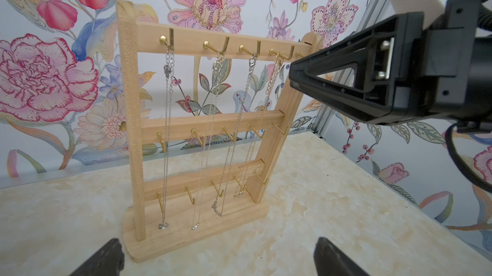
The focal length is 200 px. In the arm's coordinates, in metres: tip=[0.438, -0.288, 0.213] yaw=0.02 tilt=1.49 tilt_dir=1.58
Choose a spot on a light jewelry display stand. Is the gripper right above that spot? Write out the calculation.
Light jewelry display stand: pixel (131, 119)
Spot straight below the gripper: below the picture
Gap right in the picture ~ -0.083 m
Gap up in the picture ~ 0.112 m
Picture right, in the arm's axes = (cos(yaw), sin(yaw)) = (cos(0.02), sin(0.02)) = (1.000, 0.020)
Picture up, in the arm's axes = (-sin(yaw), cos(yaw)) = (-0.020, 1.000)
Move = gap right * picture right + gap up * picture up = -0.083 * (1.000, 0.020) + 0.112 * (-0.020, 1.000) = (-0.085, 0.110) m
Goal = tip + move = (0.438, -0.288) + (-0.085, 0.110) = (0.353, -0.178) m
Length of the move = sqrt((-0.085)**2 + 0.110**2) = 0.139 m
Lined up (within 0.02 m)? 0.139 >= 0.02, so no
